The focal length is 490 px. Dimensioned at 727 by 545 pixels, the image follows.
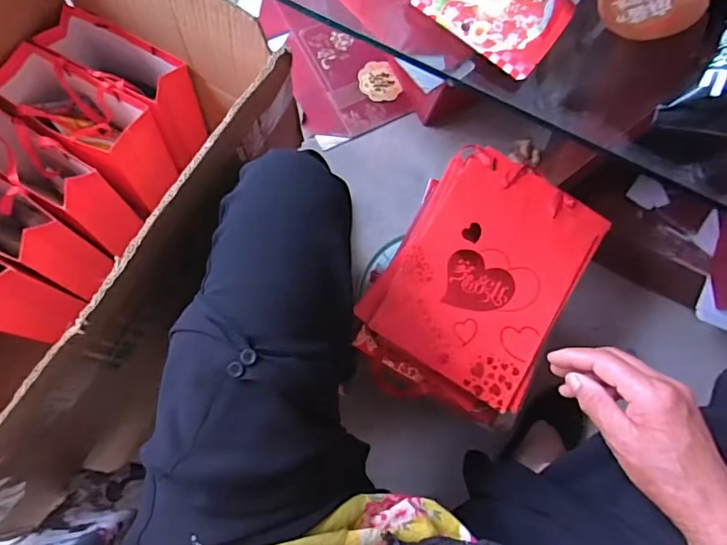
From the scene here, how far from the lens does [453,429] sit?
82.0 centimetres

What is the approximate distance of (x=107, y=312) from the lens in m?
0.41

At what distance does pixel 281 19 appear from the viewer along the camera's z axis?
935mm

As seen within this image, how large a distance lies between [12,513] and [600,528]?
1.723 ft

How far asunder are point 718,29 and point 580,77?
2.120 ft

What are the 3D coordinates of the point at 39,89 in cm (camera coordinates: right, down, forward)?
(-44.4, -25.0, 62.5)

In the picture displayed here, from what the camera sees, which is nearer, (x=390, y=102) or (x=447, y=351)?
(x=447, y=351)

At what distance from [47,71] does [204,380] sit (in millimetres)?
547

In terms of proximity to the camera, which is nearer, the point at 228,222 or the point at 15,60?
the point at 228,222

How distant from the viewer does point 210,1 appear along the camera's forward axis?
47.6 cm

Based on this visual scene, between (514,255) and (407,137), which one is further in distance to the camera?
(407,137)

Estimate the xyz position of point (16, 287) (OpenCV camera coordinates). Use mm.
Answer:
(-403, 18, 536)

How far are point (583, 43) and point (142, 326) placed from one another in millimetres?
973

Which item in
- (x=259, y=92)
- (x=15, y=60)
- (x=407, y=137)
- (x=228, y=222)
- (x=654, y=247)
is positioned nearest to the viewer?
(x=228, y=222)

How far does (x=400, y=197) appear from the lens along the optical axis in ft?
2.97

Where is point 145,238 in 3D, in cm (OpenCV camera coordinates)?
(-19.0, -3.0, 41.1)

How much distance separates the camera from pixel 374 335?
2.068 ft

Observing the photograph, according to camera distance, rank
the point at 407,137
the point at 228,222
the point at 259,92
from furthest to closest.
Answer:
the point at 407,137, the point at 259,92, the point at 228,222

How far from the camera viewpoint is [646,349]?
0.99m

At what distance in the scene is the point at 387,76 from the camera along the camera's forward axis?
3.108 ft

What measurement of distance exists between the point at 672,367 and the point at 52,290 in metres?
1.03

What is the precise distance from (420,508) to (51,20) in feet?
2.36

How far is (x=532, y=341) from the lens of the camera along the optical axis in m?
0.63
